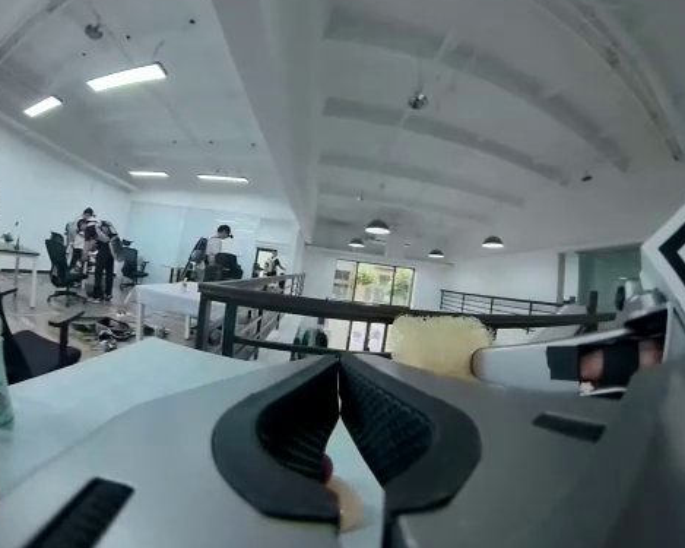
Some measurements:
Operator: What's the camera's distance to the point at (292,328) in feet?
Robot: 12.4 feet.
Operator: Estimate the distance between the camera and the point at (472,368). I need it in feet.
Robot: 0.5 feet.
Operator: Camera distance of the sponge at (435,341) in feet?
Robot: 0.5 feet.
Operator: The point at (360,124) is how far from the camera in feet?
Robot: 10.2 feet.
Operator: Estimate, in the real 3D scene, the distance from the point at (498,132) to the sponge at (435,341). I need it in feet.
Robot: 13.8 feet.
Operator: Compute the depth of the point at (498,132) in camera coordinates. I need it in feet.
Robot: 8.9 feet.
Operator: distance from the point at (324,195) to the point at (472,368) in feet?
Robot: 19.4 feet.
